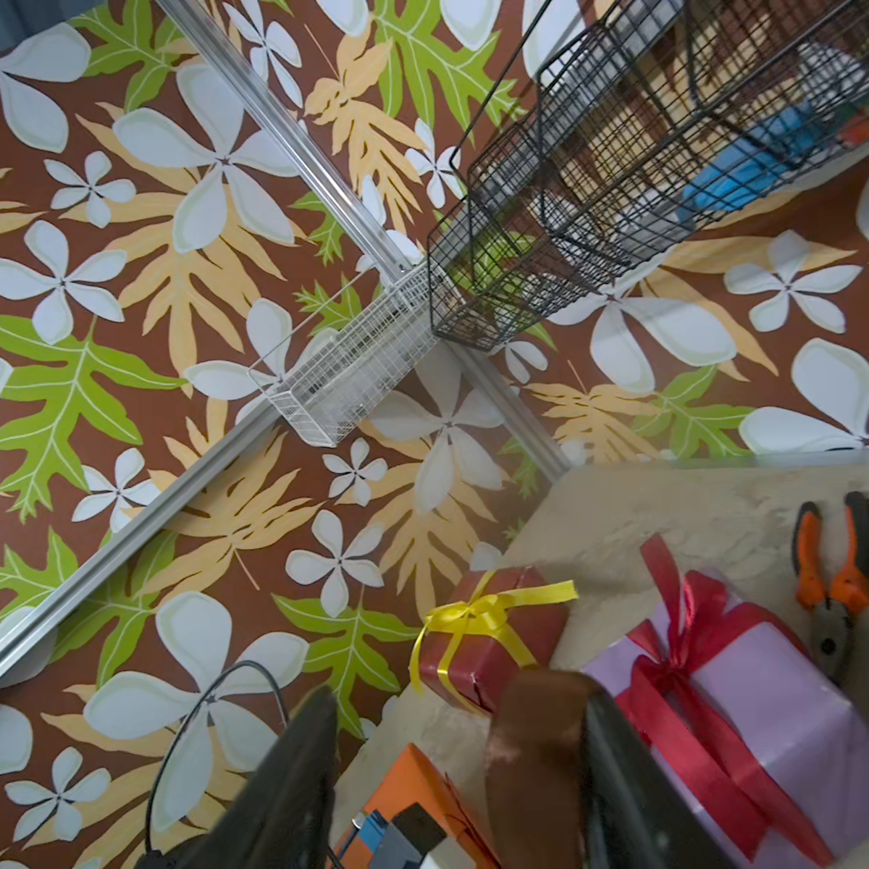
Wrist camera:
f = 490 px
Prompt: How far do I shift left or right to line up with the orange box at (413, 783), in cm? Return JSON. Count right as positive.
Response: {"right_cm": -3.5}

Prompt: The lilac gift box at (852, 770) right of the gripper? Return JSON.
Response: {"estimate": true}

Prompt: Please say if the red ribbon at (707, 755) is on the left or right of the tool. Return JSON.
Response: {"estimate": "right"}

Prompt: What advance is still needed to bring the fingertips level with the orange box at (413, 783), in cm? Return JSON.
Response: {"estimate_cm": 19.0}

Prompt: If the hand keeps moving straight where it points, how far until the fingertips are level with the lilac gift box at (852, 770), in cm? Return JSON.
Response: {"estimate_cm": 8.8}

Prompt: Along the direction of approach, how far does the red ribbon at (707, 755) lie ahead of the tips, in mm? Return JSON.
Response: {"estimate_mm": 99}

